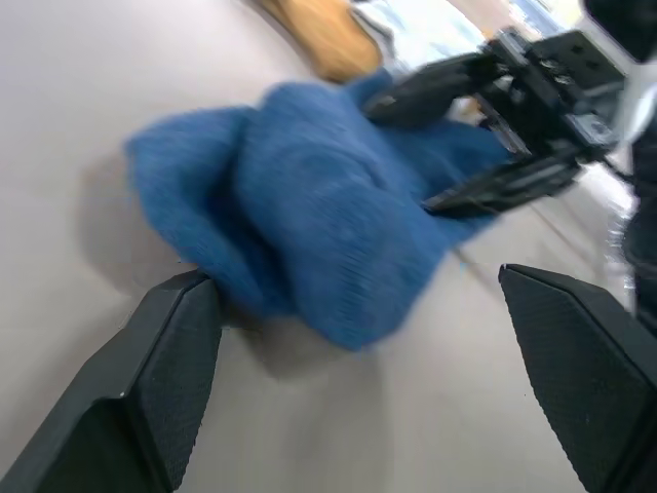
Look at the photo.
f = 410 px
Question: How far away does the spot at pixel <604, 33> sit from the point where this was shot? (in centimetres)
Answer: 17.2 centimetres.

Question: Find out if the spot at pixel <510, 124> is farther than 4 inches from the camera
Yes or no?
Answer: Yes.

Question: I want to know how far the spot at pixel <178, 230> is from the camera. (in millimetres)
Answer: 87 millimetres.

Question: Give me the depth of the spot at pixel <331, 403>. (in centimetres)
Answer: 10.4 centimetres.

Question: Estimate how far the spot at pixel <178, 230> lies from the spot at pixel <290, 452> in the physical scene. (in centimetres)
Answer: 5.7 centimetres.

